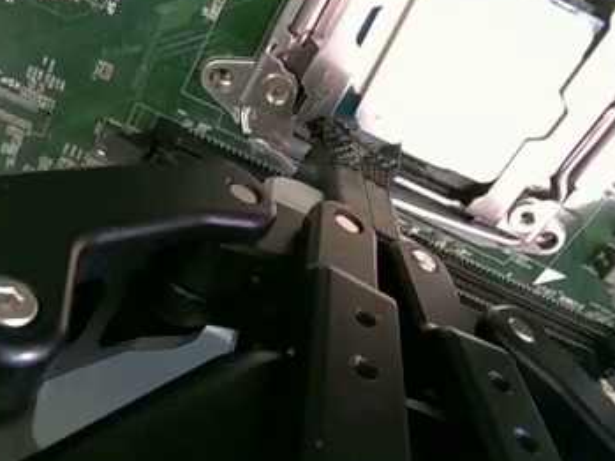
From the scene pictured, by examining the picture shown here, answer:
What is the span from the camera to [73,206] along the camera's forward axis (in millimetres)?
90

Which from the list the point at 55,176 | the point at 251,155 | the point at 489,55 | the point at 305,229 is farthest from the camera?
the point at 251,155

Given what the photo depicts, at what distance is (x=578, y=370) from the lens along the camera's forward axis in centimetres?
11.4

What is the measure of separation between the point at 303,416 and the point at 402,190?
0.360 ft

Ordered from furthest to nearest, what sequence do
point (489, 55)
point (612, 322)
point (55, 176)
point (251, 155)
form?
point (612, 322) > point (251, 155) > point (489, 55) > point (55, 176)

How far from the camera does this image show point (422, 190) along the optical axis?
0.17 metres

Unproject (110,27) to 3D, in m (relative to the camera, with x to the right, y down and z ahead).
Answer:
(-0.045, -0.046, 0.157)

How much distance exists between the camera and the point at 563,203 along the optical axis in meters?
0.17

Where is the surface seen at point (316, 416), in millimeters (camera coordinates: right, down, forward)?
(1, 19, 72)

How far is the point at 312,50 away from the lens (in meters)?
0.15

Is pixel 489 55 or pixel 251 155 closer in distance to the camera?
pixel 489 55

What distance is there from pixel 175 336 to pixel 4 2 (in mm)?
95

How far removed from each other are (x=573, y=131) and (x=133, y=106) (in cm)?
10.3

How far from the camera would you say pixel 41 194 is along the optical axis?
0.291ft

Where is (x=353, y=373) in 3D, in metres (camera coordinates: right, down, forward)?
(0.005, 0.016, 0.081)

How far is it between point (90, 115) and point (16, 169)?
2.7cm

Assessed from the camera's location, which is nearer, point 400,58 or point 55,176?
point 55,176

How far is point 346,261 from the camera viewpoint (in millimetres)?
107

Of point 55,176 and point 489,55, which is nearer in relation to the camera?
point 55,176

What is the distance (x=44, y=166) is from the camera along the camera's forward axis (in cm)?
17.6

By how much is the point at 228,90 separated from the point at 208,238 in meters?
0.07

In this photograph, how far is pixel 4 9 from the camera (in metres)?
0.15
